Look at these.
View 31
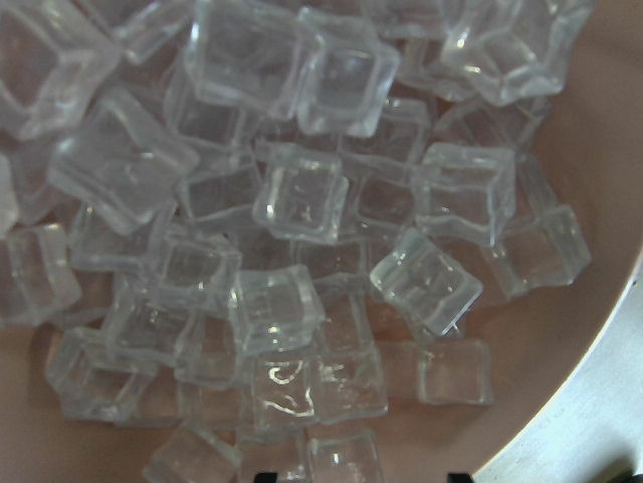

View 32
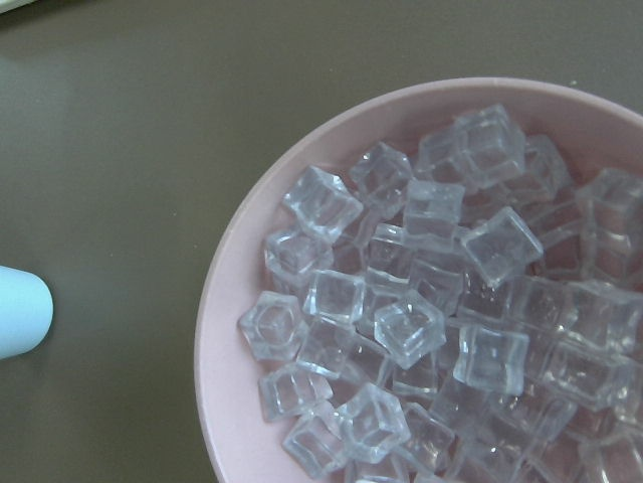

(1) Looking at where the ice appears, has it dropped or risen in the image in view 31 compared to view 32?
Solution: Risen.
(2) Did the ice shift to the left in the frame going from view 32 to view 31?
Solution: No.
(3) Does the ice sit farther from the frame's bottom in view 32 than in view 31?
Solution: No.
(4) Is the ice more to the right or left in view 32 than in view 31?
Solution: Left.
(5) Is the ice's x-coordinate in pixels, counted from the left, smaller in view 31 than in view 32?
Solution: No.
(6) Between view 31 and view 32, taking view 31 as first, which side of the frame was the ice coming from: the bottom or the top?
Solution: The top.
